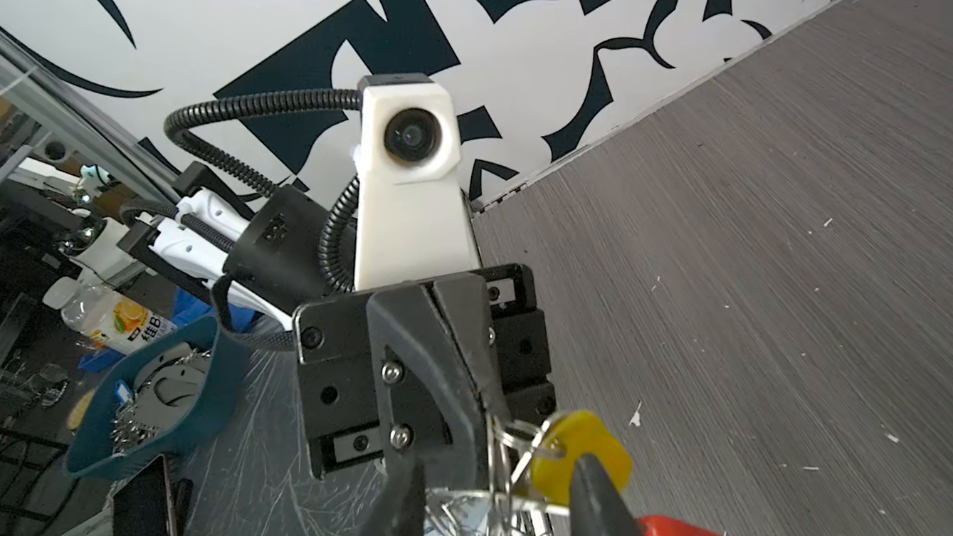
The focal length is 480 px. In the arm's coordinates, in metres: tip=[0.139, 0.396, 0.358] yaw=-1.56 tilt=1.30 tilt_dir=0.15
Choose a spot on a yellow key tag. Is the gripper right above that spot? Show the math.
Yellow key tag: pixel (581, 434)
Where the gripper would land: (557, 522)
Error right in the picture ~ 0.008 m
Error up in the picture ~ 0.018 m
Picture right, in the arm's axes = (cos(yaw), sin(yaw)) = (cos(-1.56), sin(-1.56)) = (0.011, -1.000)
Picture up, in the arm's axes = (-sin(yaw), cos(yaw)) = (1.000, 0.011)
Move = error right * picture right + error up * picture up = 0.008 * (0.011, -1.000) + 0.018 * (1.000, 0.011) = (0.018, -0.008) m
Target = tip + move = (0.139, 0.396) + (0.018, -0.008) = (0.157, 0.388) m
Distance to move = sqrt(0.018**2 + (-0.008)**2) = 0.01970 m
Lined up (within 0.02 m)? 0.01970 < 0.02, so yes
